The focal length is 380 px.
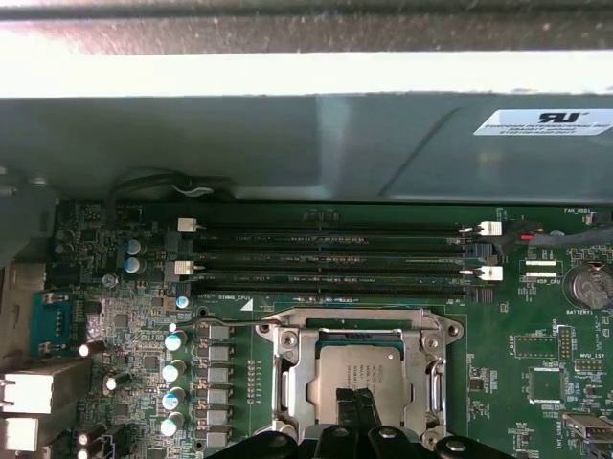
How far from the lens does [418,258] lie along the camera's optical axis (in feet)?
0.621

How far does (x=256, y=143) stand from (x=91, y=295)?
0.136 metres

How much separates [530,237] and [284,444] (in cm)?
13.5

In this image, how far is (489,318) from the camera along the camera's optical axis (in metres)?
0.188

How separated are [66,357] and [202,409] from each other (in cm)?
7.5

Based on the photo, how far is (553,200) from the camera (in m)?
0.185

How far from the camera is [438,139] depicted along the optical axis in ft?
0.328

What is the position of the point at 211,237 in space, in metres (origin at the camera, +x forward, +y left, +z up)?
(0.194, 0.049, -0.002)

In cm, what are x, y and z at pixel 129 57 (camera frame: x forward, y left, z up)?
(4.8, 2.2, 2.2)

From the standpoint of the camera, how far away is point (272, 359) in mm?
190

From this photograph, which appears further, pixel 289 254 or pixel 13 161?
pixel 289 254

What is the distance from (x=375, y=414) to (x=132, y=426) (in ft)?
0.441

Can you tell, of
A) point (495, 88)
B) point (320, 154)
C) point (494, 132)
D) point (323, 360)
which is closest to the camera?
point (495, 88)

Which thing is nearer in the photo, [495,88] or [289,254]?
[495,88]

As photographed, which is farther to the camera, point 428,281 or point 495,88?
point 428,281

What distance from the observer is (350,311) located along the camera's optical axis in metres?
0.189

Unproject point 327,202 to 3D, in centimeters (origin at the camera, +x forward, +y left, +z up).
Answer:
(19.5, -1.0, 1.6)

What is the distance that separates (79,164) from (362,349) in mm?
143

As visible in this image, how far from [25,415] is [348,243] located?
0.166 meters

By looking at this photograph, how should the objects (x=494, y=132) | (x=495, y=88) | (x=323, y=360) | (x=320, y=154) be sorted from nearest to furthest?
(x=495, y=88) < (x=494, y=132) < (x=320, y=154) < (x=323, y=360)

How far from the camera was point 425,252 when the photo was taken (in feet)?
0.620

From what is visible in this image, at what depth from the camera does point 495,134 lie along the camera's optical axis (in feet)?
0.311

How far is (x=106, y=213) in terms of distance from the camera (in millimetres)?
171
